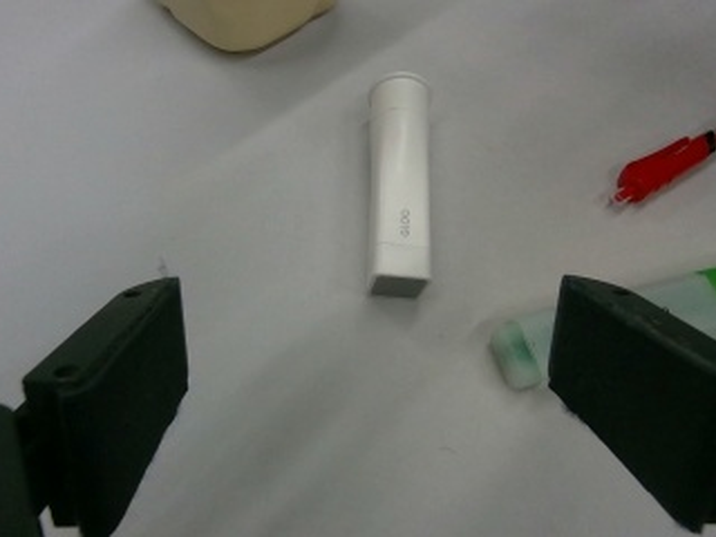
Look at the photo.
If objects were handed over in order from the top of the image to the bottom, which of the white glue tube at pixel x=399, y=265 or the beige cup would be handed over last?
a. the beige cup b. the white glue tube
b. the white glue tube
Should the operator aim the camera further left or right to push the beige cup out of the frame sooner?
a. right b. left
a. right
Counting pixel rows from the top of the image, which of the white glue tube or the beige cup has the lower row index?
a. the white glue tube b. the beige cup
b. the beige cup
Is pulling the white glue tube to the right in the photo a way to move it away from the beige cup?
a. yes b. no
a. yes
